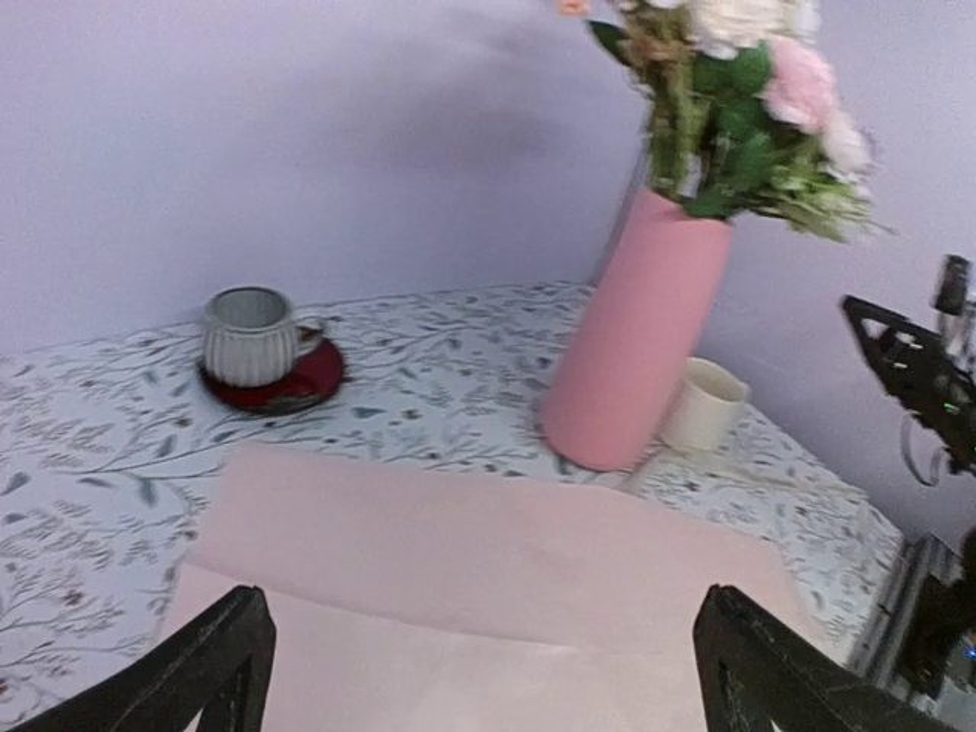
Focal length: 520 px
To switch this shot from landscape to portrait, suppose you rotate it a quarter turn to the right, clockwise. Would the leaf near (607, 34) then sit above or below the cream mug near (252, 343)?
Below
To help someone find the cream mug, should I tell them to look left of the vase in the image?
Yes
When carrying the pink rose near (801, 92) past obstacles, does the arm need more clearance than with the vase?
No
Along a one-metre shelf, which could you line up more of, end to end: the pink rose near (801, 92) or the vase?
The pink rose
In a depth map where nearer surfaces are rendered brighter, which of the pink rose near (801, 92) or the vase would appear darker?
The vase
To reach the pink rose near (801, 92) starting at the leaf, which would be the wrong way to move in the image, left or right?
Left
